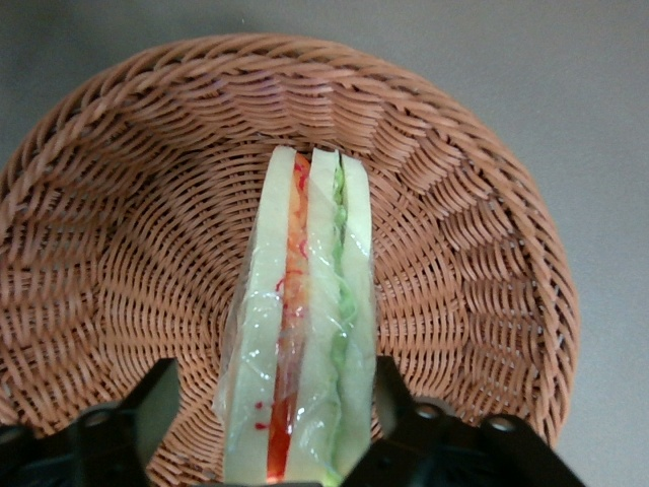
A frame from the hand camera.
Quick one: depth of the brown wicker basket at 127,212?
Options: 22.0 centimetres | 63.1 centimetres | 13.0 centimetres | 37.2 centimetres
22.0 centimetres
